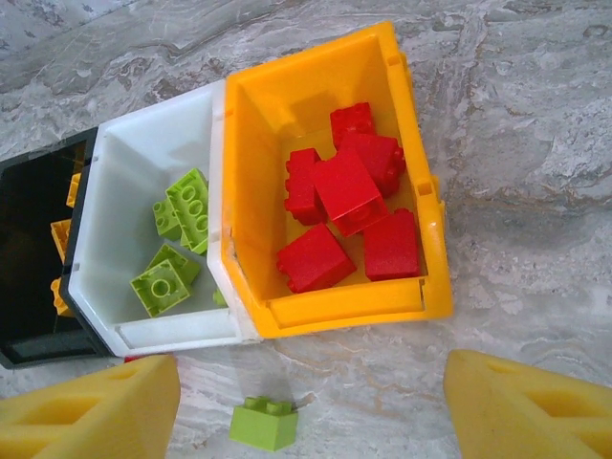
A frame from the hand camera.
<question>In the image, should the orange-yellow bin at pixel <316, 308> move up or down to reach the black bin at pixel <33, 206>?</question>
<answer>up</answer>
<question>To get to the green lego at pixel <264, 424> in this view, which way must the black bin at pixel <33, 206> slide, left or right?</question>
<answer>right</answer>
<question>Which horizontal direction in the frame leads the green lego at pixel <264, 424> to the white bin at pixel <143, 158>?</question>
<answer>left</answer>
